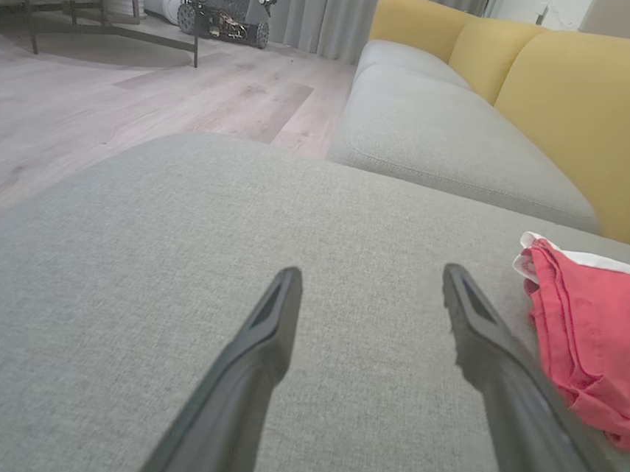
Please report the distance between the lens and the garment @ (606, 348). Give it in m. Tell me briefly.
I'd say 0.20 meters.
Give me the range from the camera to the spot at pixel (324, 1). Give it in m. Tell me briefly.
It's about 3.28 meters away.
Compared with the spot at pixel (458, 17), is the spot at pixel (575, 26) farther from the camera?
no
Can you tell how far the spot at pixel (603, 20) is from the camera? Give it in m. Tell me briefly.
The spot at pixel (603, 20) sits about 1.34 meters away.
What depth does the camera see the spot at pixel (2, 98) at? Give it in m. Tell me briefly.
About 1.34 meters from the camera.
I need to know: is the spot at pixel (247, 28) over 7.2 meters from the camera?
no
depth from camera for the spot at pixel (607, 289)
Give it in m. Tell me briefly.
It's 0.24 meters away.
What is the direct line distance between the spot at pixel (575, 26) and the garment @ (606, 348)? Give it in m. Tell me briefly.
roughly 1.99 meters
